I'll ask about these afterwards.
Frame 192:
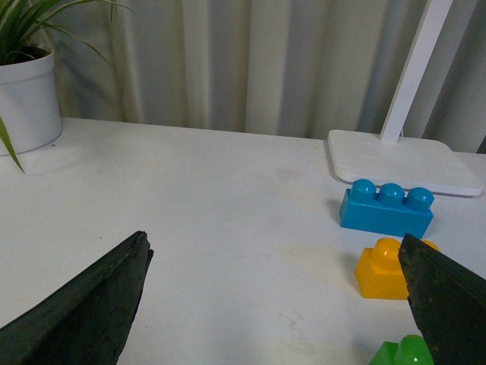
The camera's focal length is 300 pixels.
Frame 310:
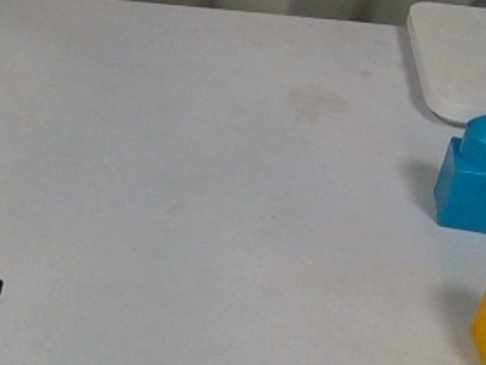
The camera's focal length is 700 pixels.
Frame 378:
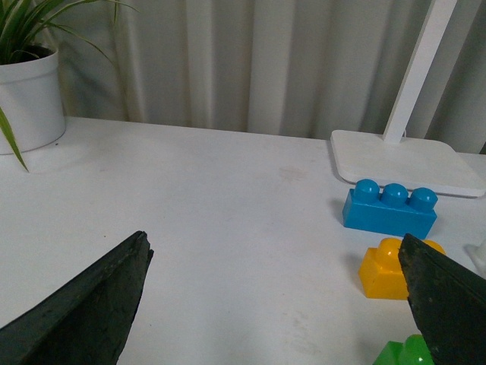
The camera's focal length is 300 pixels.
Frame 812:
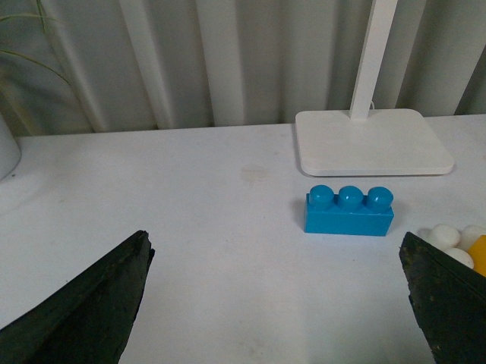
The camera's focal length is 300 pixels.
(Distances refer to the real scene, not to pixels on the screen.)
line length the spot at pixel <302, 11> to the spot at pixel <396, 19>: 0.160 m
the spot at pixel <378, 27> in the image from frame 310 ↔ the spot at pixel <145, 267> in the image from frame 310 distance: 0.356 m
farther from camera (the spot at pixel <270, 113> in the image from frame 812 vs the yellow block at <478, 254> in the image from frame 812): The spot at pixel <270, 113> in the image from frame 812
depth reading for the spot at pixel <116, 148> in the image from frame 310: 0.430 m
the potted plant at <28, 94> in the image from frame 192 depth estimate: 0.456 m
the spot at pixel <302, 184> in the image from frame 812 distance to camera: 0.449 m
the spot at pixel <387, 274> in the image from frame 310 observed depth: 0.361 m
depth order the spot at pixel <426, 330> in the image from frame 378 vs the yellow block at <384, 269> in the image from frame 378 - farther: The yellow block at <384, 269> in the image from frame 378
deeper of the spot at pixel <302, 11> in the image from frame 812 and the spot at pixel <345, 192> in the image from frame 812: The spot at pixel <302, 11> in the image from frame 812
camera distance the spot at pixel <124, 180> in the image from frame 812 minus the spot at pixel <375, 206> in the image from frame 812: 0.149 m
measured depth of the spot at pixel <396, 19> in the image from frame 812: 0.508 m
